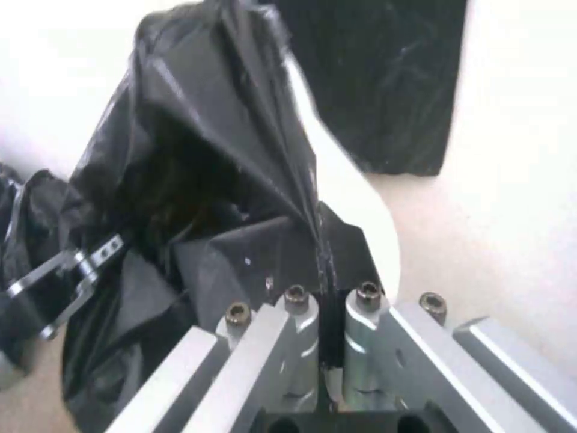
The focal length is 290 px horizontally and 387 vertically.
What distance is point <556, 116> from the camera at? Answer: 29.6 centimetres
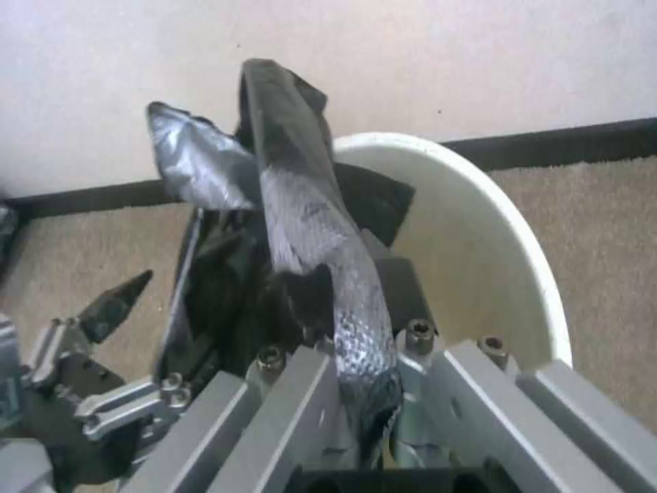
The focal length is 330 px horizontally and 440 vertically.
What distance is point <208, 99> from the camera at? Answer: 48.9 centimetres
